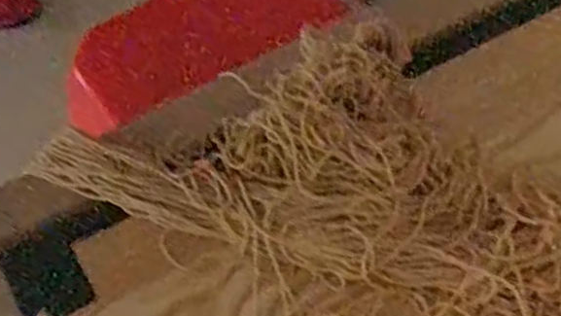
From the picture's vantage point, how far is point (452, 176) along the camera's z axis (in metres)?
0.472

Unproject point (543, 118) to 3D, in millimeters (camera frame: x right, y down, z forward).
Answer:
(171, -25, 513)

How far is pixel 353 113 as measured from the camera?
1.577ft

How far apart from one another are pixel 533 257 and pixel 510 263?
0.044 ft

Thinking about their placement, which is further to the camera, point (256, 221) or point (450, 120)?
point (450, 120)

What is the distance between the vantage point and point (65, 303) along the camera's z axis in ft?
1.441

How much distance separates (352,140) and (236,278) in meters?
0.108

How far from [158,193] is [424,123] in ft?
0.567

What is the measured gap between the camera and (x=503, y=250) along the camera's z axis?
1.464 ft

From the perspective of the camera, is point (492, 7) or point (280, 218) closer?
point (280, 218)

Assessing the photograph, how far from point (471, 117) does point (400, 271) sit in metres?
0.126

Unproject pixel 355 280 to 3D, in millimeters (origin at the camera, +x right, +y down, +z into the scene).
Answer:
(43, 70, 440)

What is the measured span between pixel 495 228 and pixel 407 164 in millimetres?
63

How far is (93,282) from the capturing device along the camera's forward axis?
1.459ft

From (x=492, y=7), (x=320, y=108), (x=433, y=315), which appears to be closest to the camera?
(x=433, y=315)

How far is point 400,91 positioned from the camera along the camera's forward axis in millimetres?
508

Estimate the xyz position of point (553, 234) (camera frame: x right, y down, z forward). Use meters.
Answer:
(0.157, 0.045, 0.453)

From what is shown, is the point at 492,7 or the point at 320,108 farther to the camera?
the point at 492,7

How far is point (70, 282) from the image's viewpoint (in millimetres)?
444

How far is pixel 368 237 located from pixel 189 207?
4.23 inches

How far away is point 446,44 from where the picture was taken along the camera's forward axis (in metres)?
0.545

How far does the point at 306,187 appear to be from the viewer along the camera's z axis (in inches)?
18.01

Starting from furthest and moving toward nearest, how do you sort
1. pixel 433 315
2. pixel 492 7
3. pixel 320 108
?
pixel 492 7, pixel 320 108, pixel 433 315
